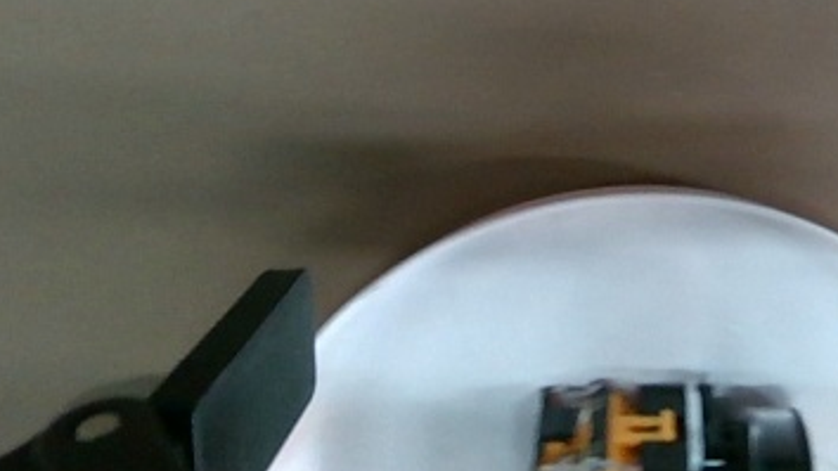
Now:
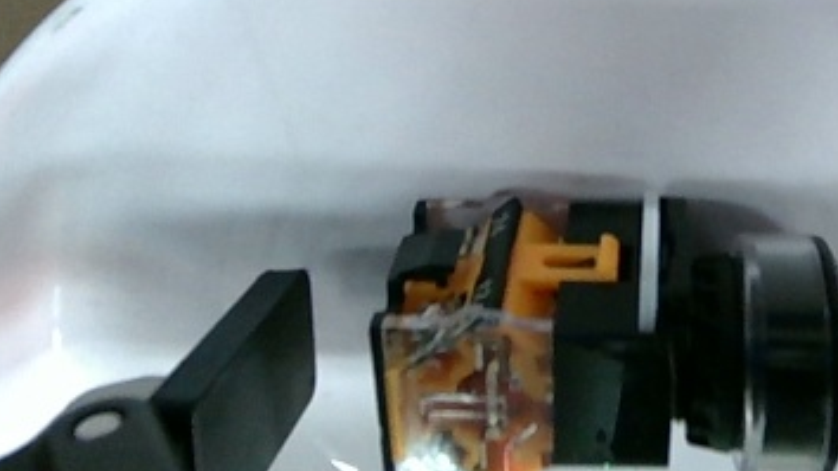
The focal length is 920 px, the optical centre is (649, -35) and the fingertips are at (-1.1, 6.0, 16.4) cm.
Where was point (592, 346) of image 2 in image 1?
out of view
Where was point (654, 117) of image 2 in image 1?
[689, 330]
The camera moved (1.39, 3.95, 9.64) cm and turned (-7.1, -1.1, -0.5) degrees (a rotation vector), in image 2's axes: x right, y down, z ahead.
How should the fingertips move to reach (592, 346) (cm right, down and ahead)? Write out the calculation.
Same point in image 1: out of view, so can't triangulate
Estimated depth ≈ 12.3 cm
Right of the camera = (x − centre x) × depth ÷ focal length = (592 − 649) × 12.3 ÷ 920 = -0.8 cm
Down from the camera = (y − centre y) × depth ÷ focal length = (346 − (-35)) × 12.3 ÷ 920 = 5.1 cm
Offset = (right, down, depth) − fingertips = (-0.8, 5.1, 12.3) − (-1.1, 6.0, 16.4) = (0.3, -0.9, -4.1) cm
Between the fingers? maybe
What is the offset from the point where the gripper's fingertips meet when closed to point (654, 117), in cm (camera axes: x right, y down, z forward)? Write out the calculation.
Same point in image 1: (689, 330)
Lens distortion: small
Corrected for the turn = (689, 330) rotated by (7.1, 1.1, 0.5) degrees = (702, 204)
Disparity in y = 204 − 117 = 87 px
Pixels from centre = 204 − (-35) = 239 px
Depth = (focal length × move down − pixels from centre × move ahead) ÷ disparity = (920 × 3.95 − 239 × 9.64) ÷ 87 = (3634 − 2303.96) ÷ 87 = 1330.04 ÷ 87 = 15.3 cm
Right of the camera = (x − centre x) × depth ÷ focal length = (654 − 649) × 15.3 ÷ 920 = 0.1 cm
Down from the camera = (y − centre y) × depth ÷ focal length = (117 − (-35)) × 15.3 ÷ 920 = 2.5 cm
Offset = (right, down, depth) − fingertips = (0.1, 2.5, 15.3) − (-1.1, 6.0, 16.4) = (1.2, -3.5, -1.1) cm
Between the fingers? no
